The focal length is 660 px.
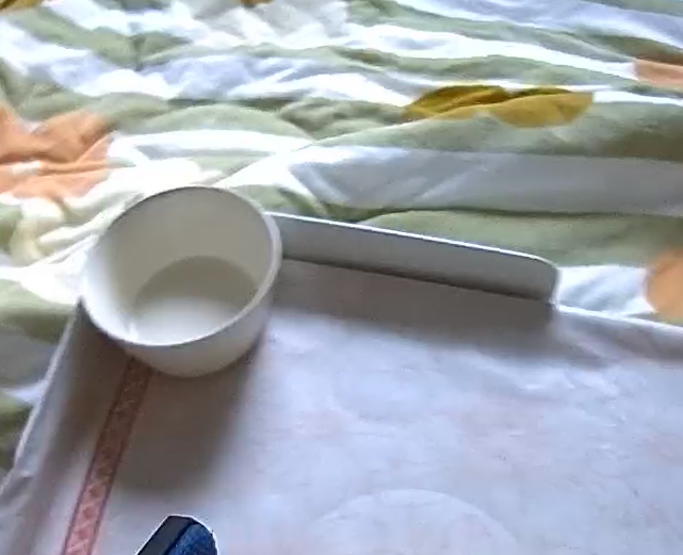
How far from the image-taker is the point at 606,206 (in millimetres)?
664

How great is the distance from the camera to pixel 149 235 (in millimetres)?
394

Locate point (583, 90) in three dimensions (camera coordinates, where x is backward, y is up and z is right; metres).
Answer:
(-0.763, 0.242, 0.293)

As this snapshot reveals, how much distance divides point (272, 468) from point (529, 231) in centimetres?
42.1

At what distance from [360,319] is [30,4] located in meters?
0.878

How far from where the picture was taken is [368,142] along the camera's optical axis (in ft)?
2.238

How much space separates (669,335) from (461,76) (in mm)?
551

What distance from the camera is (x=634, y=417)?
0.340 metres

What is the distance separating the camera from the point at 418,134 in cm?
67.2

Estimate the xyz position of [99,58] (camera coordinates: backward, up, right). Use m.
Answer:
(-0.891, 0.323, -0.367)

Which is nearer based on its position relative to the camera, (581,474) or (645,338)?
(581,474)

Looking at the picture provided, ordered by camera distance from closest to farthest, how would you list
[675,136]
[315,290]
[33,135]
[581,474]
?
1. [581,474]
2. [315,290]
3. [675,136]
4. [33,135]

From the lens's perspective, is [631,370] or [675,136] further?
[675,136]

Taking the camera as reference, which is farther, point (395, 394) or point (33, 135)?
point (33, 135)

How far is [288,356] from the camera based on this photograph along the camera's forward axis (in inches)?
14.84

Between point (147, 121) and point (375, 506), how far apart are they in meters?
0.652

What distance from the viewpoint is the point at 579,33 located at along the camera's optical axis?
0.889 m

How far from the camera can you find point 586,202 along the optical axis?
2.176 ft

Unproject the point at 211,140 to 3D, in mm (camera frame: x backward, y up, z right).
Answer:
(-776, 166, -161)

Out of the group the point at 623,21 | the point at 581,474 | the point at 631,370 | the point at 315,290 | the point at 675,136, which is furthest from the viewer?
the point at 623,21

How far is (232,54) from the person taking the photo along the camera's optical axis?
2.844 ft

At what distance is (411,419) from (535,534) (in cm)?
9.1

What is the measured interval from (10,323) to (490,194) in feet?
1.624
